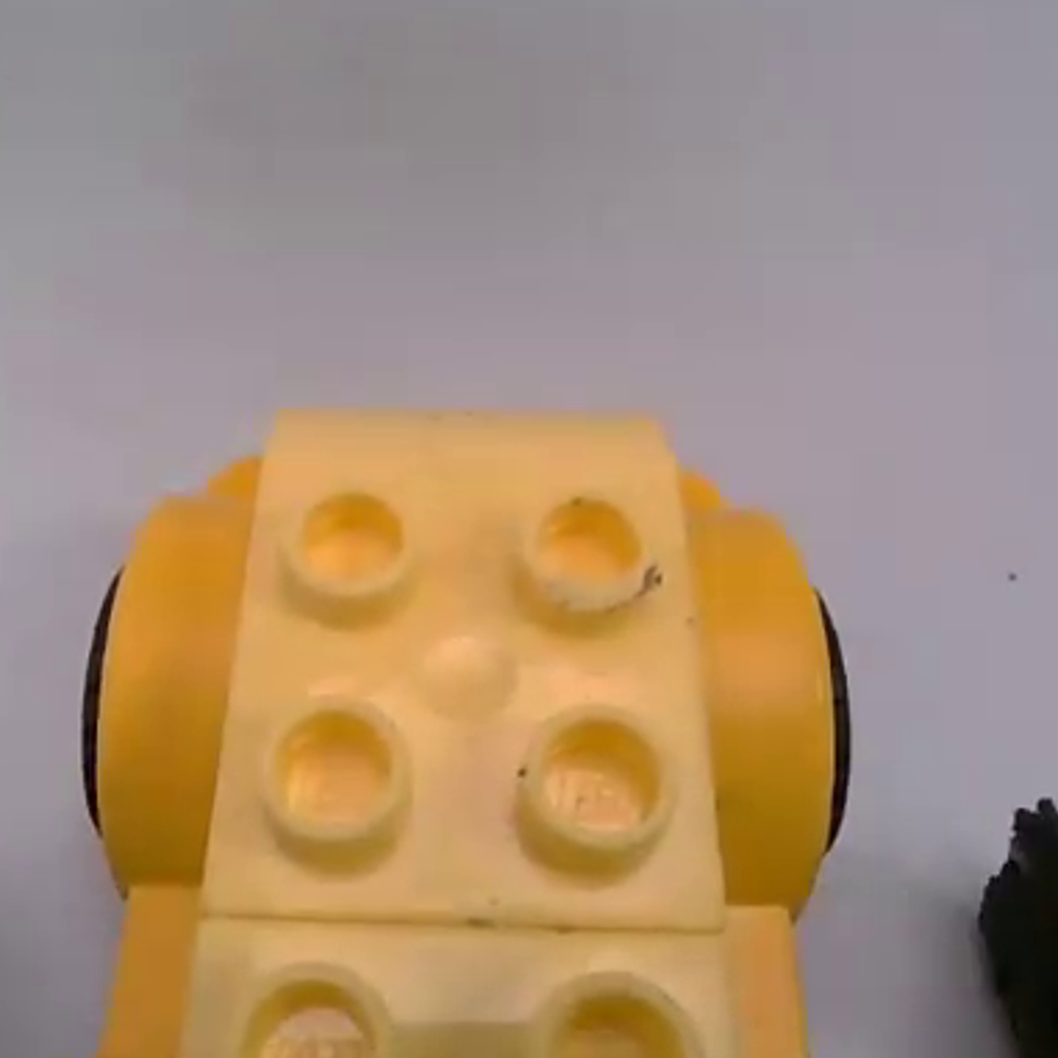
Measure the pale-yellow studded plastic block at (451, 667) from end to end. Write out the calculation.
Real size: about 3.1 cm
Edge pixels: (236, 661), (697, 675)
Size in the image = sqrt((697 - 236)^2 + (675 - 661)^2) = 461 px
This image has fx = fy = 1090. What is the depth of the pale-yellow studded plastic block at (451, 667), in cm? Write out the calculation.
Distance = focal length * real size / size in the image = 1090 * 3.1 / 461 = 7.3 cm
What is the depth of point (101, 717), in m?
0.081
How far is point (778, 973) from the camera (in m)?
0.076
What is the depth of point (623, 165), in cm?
16.0
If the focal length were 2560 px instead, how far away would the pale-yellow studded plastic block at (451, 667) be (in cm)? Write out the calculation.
Distance = focal length * real size / size in the image = 2560 * 3.1 / 461 = 17.2 cm
